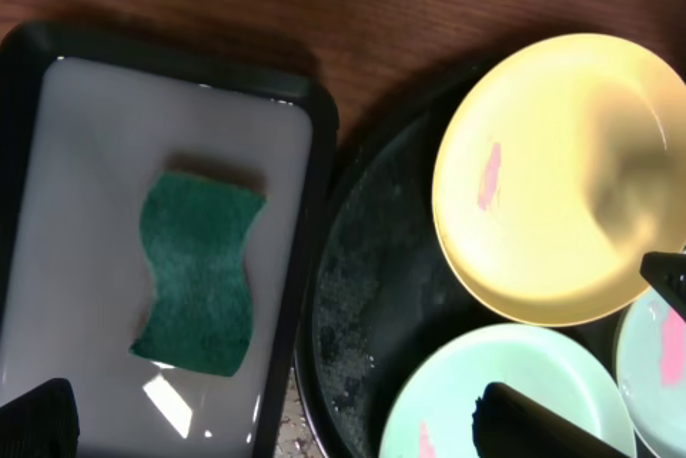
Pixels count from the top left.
> gripper stays still: does the small black tray at [390, 303] need to go right to line up with it?
No
> Seen from the wrist camera, is moving the green sponge toward the small black tray at [390, 303] a move to the right or to the left?
Right
> In the image, is the small black tray at [390, 303] up or down from the yellow plate at [569, 181]?
Down
> With the small black tray at [390, 303] as the goal, is the required motion of the yellow plate at [569, 181] to the left or to the right in the image?
Left
> On the screen, which way vertically is the green sponge from the small black tray at [390, 303]? Up or down?
Up
